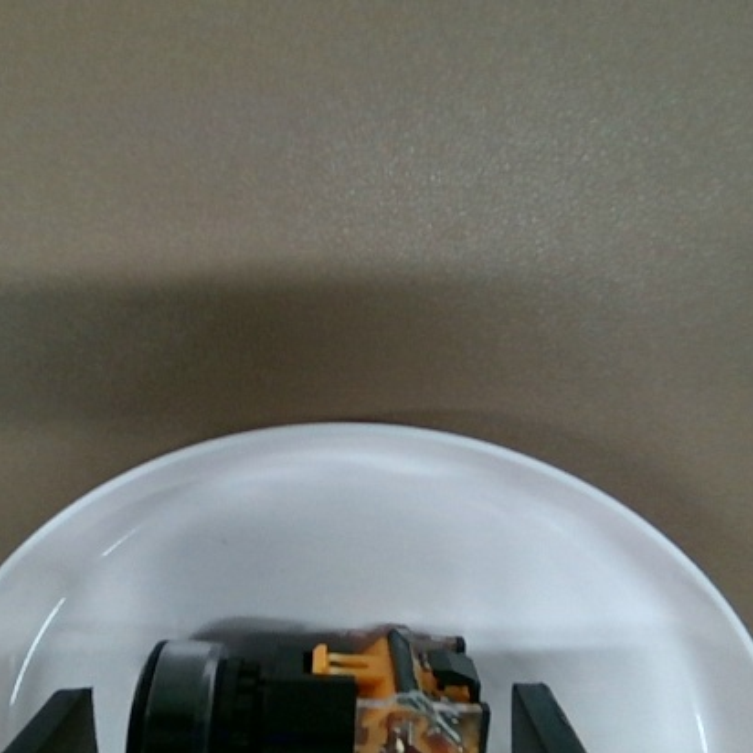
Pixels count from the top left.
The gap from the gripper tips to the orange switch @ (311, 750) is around 3 centimetres.
